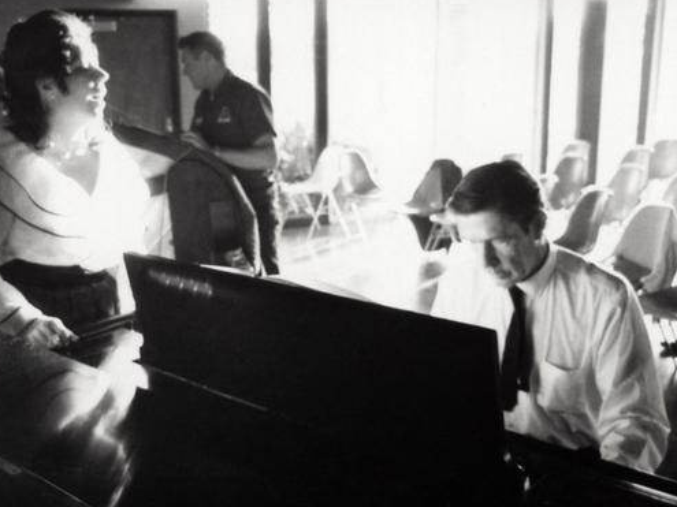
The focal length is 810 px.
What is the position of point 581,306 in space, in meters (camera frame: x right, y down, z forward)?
(0.61, 0.13, 2.07)

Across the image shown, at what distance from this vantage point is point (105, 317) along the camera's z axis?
2140 mm

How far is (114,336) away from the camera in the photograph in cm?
201

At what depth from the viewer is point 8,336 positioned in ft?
6.15

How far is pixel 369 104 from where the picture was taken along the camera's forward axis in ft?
32.5

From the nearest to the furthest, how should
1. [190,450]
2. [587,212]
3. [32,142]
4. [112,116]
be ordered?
[190,450] → [32,142] → [112,116] → [587,212]

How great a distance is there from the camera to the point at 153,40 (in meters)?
8.12

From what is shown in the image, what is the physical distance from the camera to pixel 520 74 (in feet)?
34.6

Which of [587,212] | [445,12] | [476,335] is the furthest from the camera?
[445,12]

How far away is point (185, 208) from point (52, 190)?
0.40 m

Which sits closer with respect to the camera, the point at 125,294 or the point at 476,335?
the point at 476,335

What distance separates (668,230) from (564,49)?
631 centimetres

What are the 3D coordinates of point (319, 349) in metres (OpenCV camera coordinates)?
(-0.03, 0.15, 1.26)

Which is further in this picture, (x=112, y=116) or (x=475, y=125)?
(x=475, y=125)

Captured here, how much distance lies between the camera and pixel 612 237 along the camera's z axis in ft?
29.6

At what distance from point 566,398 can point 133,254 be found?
45.5 inches

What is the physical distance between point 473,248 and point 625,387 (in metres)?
0.50

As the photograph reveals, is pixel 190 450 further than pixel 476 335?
Yes

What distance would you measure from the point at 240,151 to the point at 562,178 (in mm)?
4300

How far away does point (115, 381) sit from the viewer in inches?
66.2

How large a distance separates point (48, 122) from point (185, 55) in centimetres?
275

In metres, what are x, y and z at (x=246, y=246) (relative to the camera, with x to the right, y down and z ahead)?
(-0.25, -0.02, 2.24)

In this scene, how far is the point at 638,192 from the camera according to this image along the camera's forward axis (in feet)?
23.6
